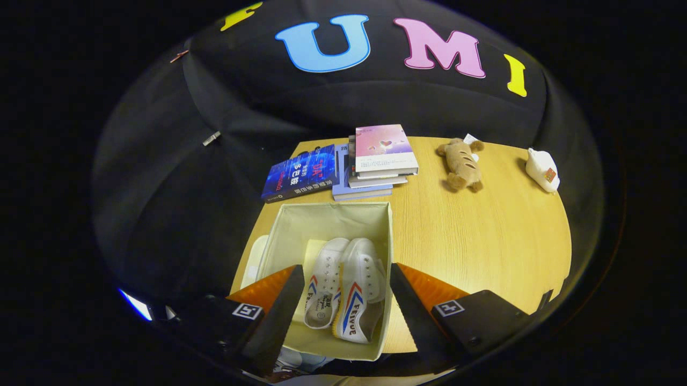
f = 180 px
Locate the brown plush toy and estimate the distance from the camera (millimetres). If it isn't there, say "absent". (463, 163), 419 millimeters
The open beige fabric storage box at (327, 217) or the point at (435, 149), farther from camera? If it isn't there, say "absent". point at (435, 149)
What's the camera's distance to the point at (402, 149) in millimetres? 450
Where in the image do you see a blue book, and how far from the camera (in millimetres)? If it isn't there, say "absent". (300, 172), 513 millimeters
